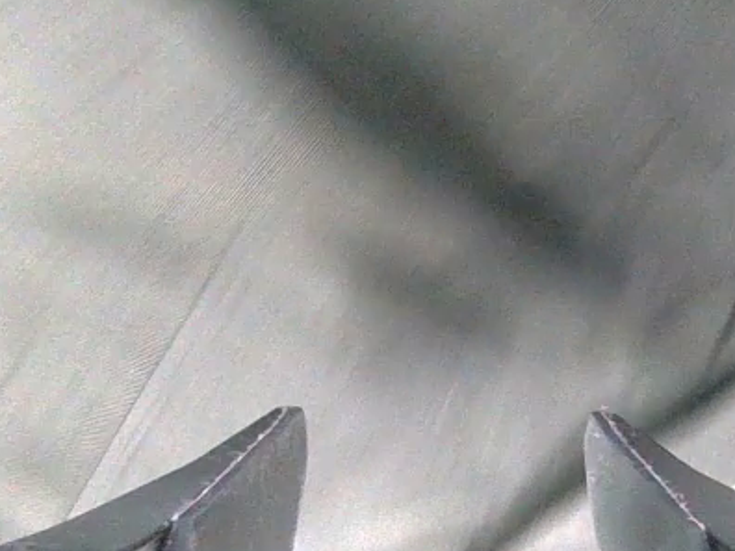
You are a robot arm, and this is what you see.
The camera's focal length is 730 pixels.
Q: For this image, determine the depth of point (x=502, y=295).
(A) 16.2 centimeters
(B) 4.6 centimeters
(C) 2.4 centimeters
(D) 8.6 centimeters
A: A
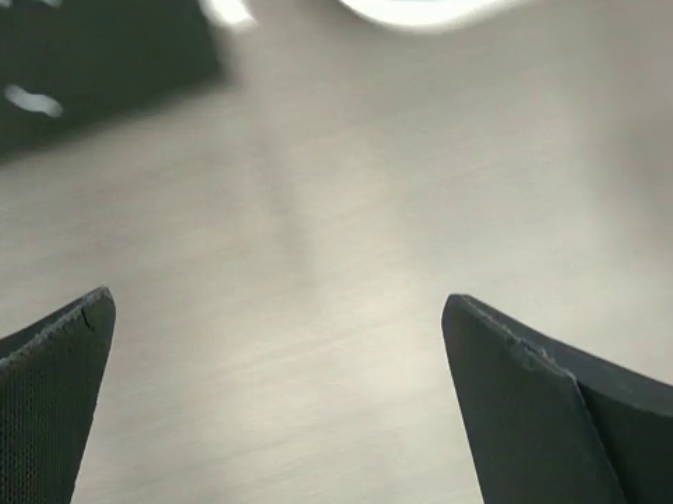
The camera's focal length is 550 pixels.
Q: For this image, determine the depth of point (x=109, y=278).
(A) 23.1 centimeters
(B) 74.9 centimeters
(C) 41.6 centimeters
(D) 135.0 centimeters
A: C
